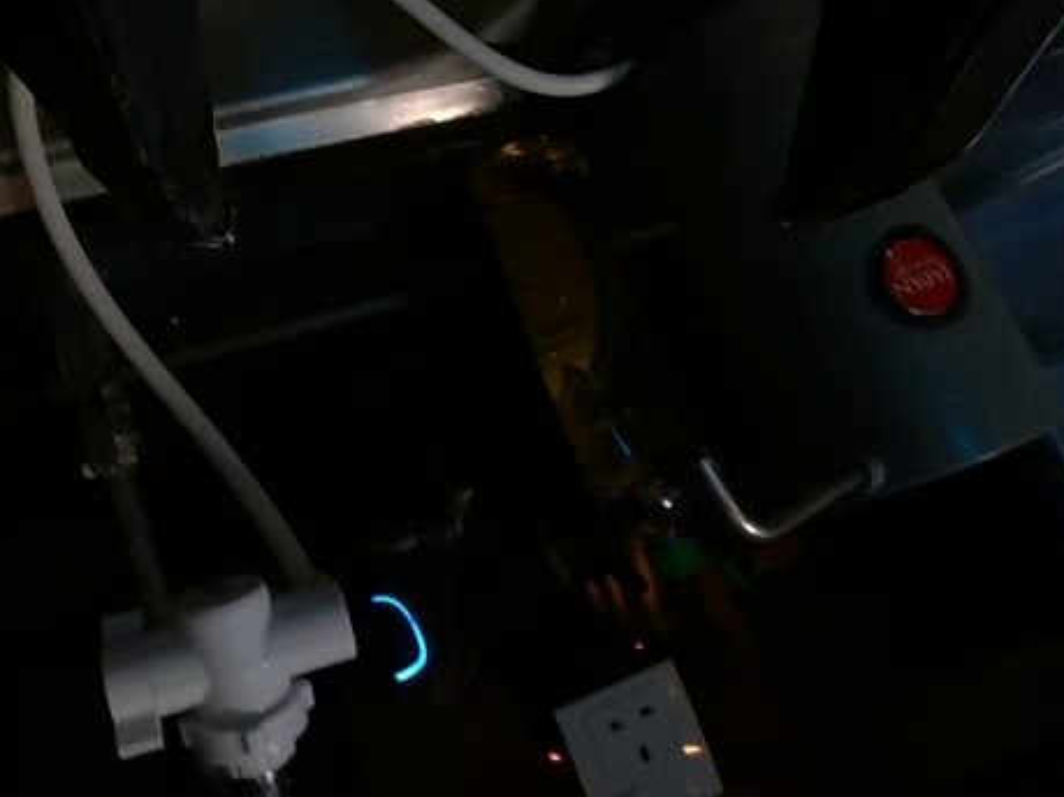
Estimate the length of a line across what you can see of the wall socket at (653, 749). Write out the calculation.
Physical span ≈ 7.6 cm
Edge pixels: (581, 780), (698, 730)
Span in the image = sqrt((698 - 581)^2 + (780 - 730)^2) = 127 px
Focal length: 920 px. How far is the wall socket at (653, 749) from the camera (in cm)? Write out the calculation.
Distance = focal length * physical span / span in the image = 920 * 7.6 / 127 = 55.1 cm
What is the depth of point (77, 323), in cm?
44.6
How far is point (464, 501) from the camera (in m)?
0.55
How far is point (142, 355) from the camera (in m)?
0.43
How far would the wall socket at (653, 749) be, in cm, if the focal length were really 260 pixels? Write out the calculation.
Distance = focal length * physical span / span in the image = 260 * 7.6 / 127 = 15.6 cm
